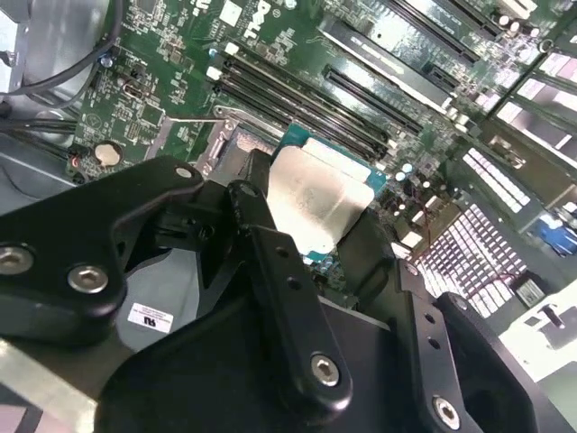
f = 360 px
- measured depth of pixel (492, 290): 0.24 meters.
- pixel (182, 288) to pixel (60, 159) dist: 0.17 meters.
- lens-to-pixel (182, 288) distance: 0.29 meters.
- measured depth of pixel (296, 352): 0.06 meters.
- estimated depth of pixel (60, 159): 0.32 meters.
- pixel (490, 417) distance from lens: 0.09 meters.
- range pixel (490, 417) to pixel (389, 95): 0.24 meters.
